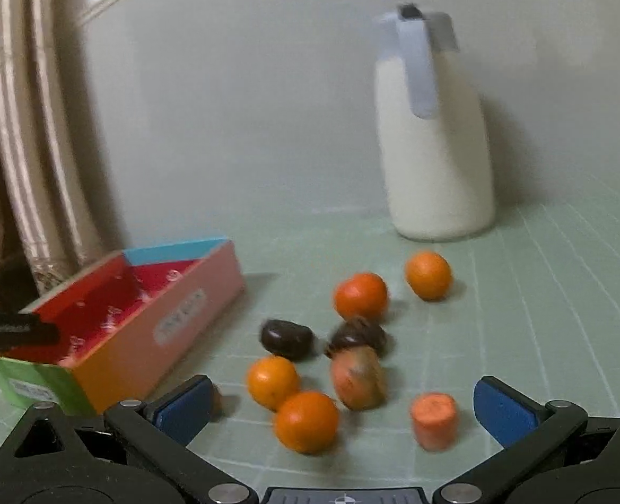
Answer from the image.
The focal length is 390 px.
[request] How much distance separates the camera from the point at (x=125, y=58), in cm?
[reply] about 64.7 cm
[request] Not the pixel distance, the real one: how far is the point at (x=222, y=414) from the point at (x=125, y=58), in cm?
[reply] about 70.9 cm
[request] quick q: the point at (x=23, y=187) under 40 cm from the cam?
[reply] no
